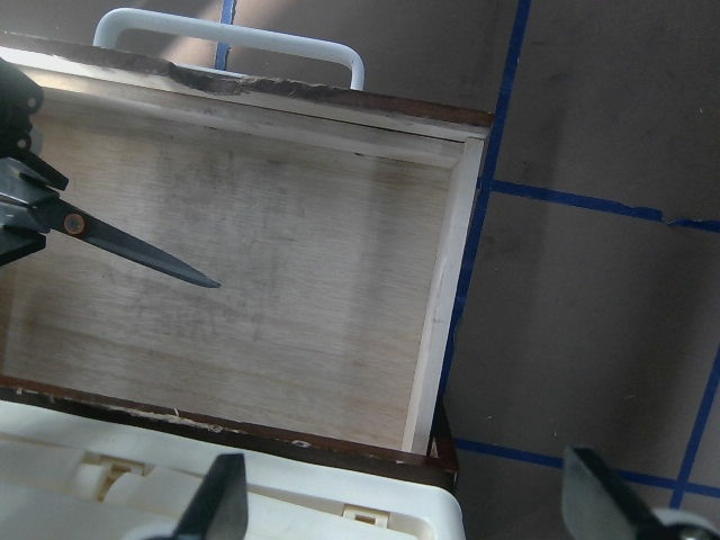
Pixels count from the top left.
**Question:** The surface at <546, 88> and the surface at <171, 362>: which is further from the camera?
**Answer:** surface at <546, 88>

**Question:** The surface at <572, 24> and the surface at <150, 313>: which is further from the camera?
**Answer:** surface at <572, 24>

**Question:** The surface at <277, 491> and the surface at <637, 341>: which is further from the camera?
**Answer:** surface at <637, 341>

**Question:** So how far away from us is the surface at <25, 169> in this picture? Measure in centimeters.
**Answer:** 25.0

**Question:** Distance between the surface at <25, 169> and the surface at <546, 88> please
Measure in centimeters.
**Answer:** 38.1

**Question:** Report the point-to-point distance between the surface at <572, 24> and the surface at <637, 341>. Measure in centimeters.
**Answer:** 27.7

